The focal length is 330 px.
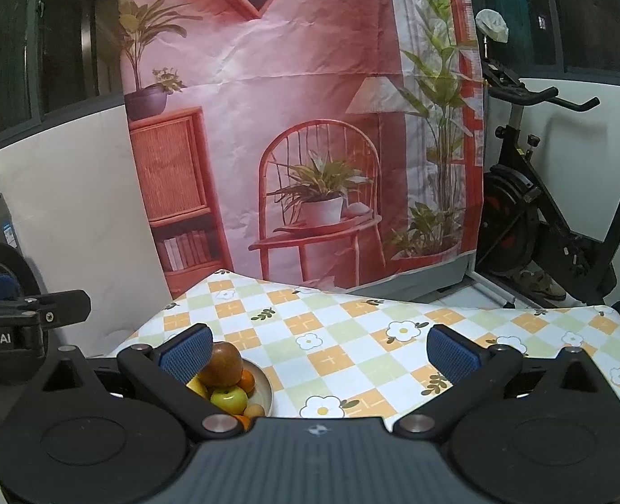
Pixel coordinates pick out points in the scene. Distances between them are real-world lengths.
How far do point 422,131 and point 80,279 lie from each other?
141.2cm

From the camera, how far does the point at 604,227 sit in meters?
0.980

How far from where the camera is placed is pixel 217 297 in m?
0.679

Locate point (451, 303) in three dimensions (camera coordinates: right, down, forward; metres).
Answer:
(0.605, 0.222, 1.345)

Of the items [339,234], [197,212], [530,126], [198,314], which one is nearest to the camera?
[198,314]

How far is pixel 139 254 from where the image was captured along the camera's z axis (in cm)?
117.1

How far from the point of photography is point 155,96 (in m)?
0.749

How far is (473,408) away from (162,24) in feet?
3.242

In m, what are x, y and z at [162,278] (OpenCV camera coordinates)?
(-0.578, 0.107, 1.227)

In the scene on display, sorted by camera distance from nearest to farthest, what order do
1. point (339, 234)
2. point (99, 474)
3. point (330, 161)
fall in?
point (99, 474) → point (330, 161) → point (339, 234)

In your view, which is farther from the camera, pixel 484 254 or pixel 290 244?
pixel 484 254

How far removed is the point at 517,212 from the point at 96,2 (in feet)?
7.062

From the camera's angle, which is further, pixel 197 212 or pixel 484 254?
pixel 484 254

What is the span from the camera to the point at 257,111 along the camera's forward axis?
86.5 centimetres

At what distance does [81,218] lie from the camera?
41.13 inches

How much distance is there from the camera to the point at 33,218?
3.138 feet

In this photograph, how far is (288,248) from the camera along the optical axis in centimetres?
105.2

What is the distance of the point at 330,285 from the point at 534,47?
1.592 metres

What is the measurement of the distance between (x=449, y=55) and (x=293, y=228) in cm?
84.3

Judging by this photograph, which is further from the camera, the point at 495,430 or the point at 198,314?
the point at 198,314

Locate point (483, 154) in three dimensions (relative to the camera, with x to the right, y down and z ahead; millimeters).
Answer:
(698, -392, 1185)

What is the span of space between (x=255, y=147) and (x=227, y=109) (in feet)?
0.443

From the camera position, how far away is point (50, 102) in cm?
94.9
